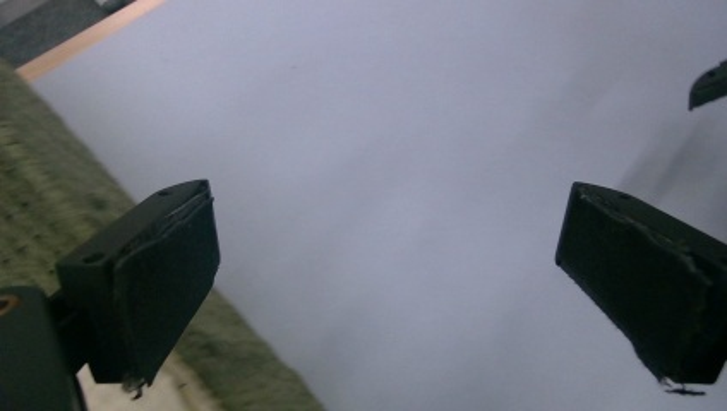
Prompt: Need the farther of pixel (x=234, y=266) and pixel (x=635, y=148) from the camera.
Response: pixel (x=635, y=148)

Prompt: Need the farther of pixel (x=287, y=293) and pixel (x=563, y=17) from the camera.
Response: pixel (x=563, y=17)

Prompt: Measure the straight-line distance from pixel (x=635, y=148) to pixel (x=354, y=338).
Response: roughly 240 millimeters

